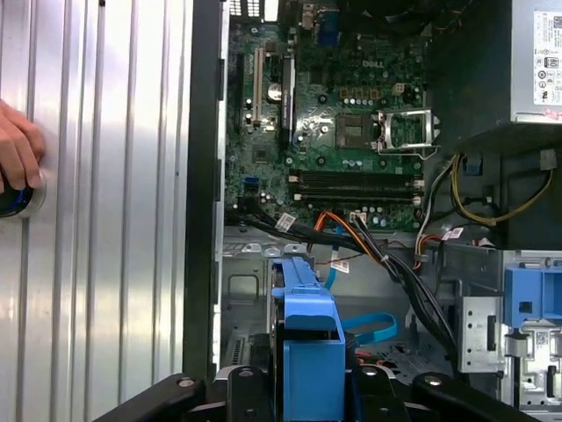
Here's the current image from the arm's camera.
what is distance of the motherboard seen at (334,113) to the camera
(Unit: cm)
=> 41.9
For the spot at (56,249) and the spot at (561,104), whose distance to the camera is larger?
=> spot at (56,249)
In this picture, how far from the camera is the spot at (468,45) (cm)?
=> 34.6
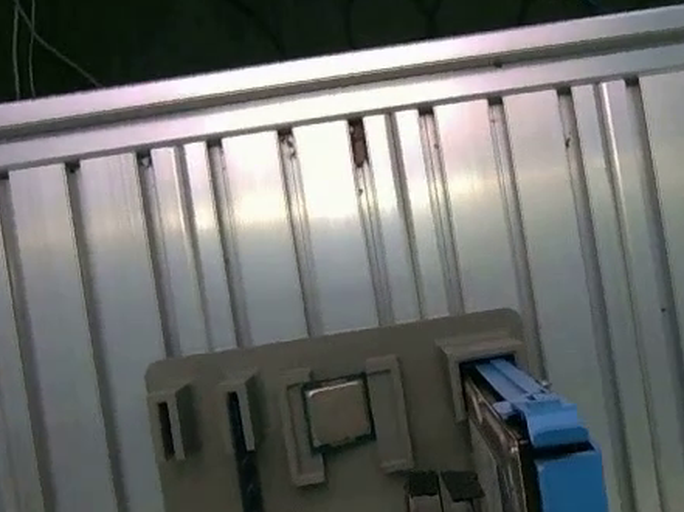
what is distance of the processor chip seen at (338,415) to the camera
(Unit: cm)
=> 32.6
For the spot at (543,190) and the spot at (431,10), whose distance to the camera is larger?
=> spot at (431,10)
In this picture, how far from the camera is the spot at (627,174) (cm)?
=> 33.7
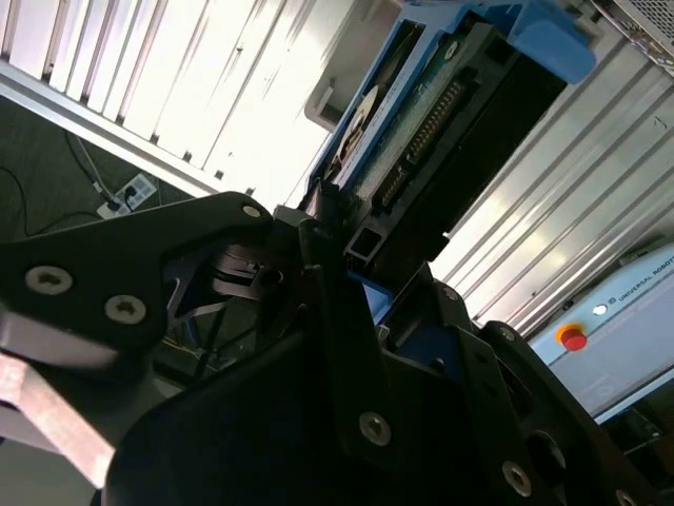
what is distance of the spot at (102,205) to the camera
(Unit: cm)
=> 142.2
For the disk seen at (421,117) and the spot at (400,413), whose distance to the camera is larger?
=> disk seen at (421,117)
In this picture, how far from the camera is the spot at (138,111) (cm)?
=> 45.2
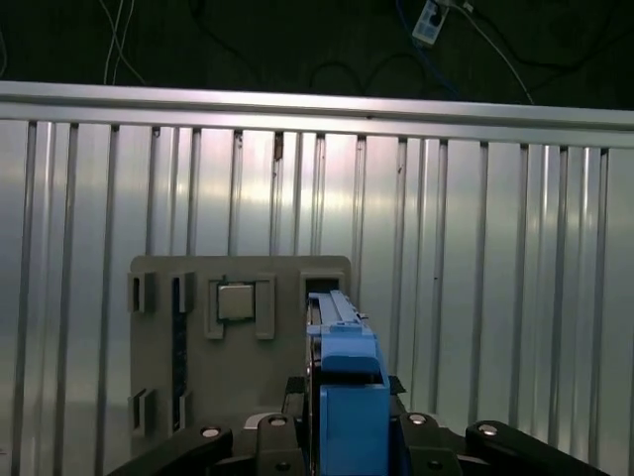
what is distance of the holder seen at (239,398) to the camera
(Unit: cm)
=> 36.9
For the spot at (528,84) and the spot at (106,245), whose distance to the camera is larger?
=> spot at (528,84)
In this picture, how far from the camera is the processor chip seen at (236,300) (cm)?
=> 36.0
